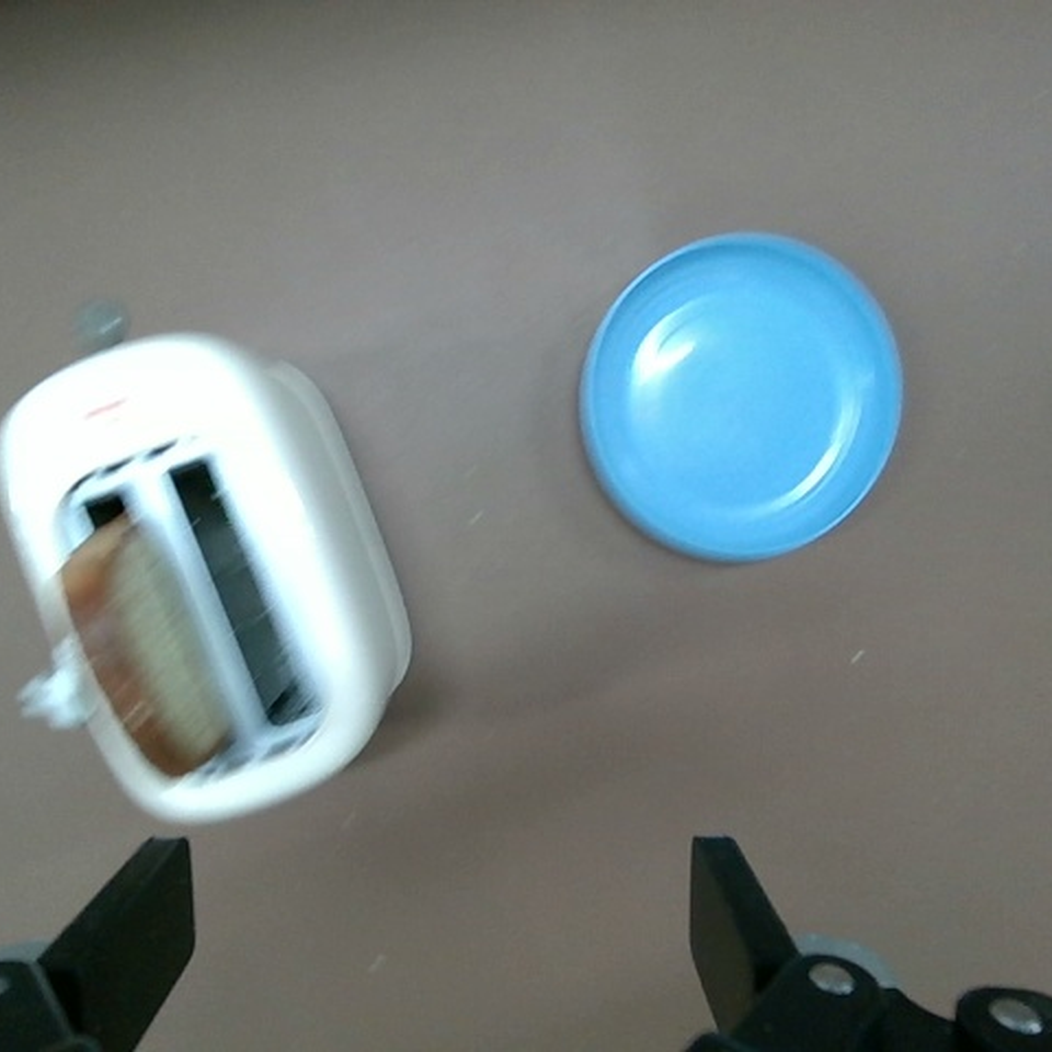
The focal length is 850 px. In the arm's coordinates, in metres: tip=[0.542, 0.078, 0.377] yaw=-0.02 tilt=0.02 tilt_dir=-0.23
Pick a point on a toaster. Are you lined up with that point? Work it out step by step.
Toaster: at (218, 579)
Where the gripper would land: (470, 577)
Gap right in the picture ≈ -0.114 m
Gap up in the picture ≈ 0.023 m
Picture right, in the arm's axes = (cos(yaw), sin(yaw)) = (cos(-0.02), sin(-0.02)) = (1.000, -0.020)
Picture up, in the arm's axes = (-sin(yaw), cos(yaw)) = (0.020, 1.000)
Move = gap right × picture right + gap up × picture up = -0.114 × (1.000, -0.020) + 0.023 × (0.020, 1.000) = (-0.114, 0.025) m
Target = tip + move = (0.542, 0.078) + (-0.114, 0.025) = (0.428, 0.103) m
Length of the move = √((-0.114)² + 0.025²) = 0.117 m
Lined up (within 0.02 m)? 0.117 ≥ 0.02, so no
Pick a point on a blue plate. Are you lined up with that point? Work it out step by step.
Blue plate: at (746, 393)
Where the gripper would land: (470, 577)
Gap right in the picture ≈ 0.179 m
Gap up in the picture ≈ 0.114 m
Picture right, in the arm's axes = (cos(yaw), sin(yaw)) = (cos(-0.02), sin(-0.02)) = (1.000, -0.020)
Picture up, in the arm's axes = (-sin(yaw), cos(yaw)) = (0.020, 1.000)
Move = gap right × picture right + gap up × picture up = 0.179 × (1.000, -0.020) + 0.114 × (0.020, 1.000) = (0.181, 0.110) m
Target = tip + move = (0.542, 0.078) + (0.181, 0.110) = (0.723, 0.188) m
Length of the move = √(0.181² + 0.110²) = 0.212 m
Lined up (within 0.02 m)? 0.212 ≥ 0.02, so no
